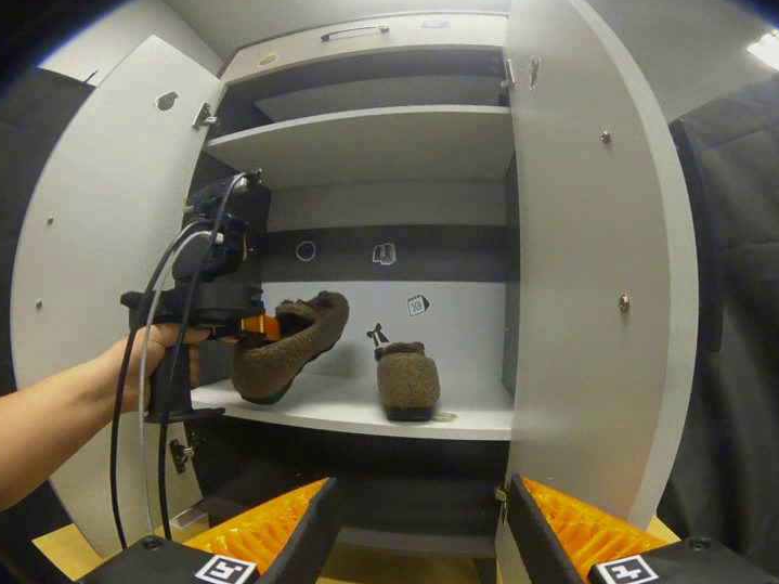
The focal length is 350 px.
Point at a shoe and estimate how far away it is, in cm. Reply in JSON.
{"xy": [407, 374], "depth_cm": 39.6}
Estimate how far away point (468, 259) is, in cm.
61.7
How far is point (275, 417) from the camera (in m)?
0.386
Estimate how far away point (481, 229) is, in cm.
60.9
